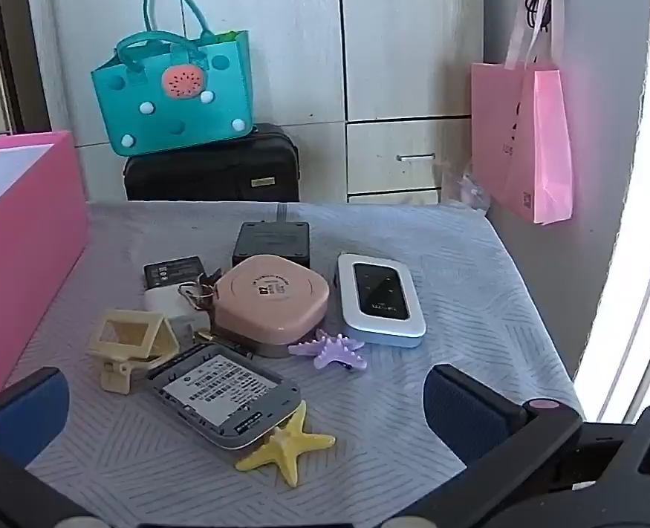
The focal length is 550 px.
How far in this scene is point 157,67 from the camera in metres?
0.96

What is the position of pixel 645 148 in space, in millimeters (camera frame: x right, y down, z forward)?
(459, -155, 673)

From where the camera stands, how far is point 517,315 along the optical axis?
0.39 m

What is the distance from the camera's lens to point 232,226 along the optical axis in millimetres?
502

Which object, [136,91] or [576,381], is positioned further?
[136,91]

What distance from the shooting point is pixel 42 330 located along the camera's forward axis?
36.3cm

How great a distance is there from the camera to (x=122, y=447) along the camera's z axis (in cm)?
27.8

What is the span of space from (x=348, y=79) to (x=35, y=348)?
1034 mm

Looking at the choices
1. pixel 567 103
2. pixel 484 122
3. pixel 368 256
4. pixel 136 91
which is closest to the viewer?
pixel 368 256

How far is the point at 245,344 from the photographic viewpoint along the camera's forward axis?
34.4 centimetres

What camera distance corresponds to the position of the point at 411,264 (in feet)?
1.47

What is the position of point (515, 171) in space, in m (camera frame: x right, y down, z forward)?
(0.349, -0.162, 0.950)

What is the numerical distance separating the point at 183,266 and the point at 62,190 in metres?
0.12

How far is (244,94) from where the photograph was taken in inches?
40.68

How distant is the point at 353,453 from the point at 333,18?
107.7cm

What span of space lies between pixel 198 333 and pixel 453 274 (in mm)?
206

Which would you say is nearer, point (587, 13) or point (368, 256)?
point (368, 256)

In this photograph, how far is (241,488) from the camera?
256mm

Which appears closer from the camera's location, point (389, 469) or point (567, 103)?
point (389, 469)

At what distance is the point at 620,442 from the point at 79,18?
1263 millimetres

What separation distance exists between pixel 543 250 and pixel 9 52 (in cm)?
134.6

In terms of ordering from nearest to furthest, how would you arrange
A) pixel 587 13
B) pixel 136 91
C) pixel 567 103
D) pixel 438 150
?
1. pixel 587 13
2. pixel 567 103
3. pixel 136 91
4. pixel 438 150

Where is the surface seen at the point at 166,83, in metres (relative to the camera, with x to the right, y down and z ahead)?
(-0.293, -0.342, 0.972)
